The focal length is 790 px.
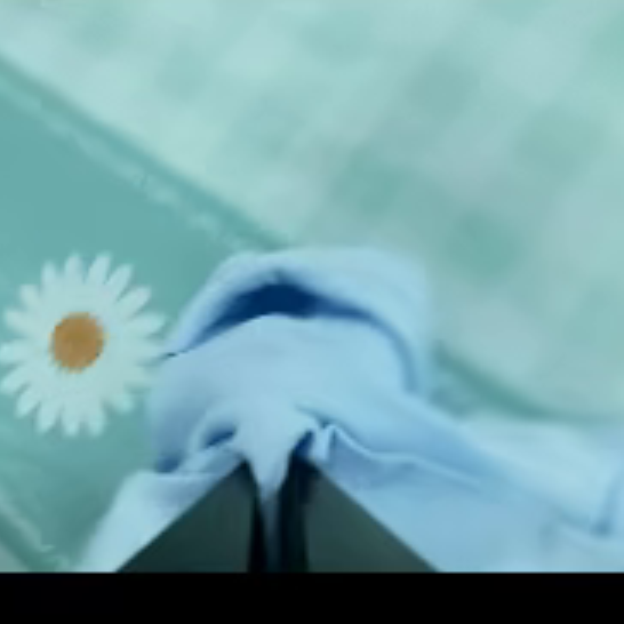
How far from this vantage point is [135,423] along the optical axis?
0.48 metres

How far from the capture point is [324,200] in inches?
18.75

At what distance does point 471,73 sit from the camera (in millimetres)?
468

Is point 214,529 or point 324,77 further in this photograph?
point 324,77

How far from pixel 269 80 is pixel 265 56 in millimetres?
18

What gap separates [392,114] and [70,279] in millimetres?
233

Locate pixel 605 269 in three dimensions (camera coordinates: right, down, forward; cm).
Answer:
(15.4, -2.2, 42.4)

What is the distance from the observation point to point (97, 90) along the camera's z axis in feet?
1.79

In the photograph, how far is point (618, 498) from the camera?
0.39 meters

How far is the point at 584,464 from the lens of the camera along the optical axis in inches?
15.41

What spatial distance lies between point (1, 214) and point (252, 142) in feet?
0.62

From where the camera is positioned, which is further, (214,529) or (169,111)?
(169,111)

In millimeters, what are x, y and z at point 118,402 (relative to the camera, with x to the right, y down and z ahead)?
(-121, 57, 485)

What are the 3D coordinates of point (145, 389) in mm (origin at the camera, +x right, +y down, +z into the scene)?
(-103, 48, 482)

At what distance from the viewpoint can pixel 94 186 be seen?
52.4cm

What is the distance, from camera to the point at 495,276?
1.436ft

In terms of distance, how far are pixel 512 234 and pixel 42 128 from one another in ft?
1.09

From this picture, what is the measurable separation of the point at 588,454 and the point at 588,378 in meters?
0.04

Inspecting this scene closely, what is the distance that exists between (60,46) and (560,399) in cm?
42.1

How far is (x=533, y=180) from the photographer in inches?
17.68
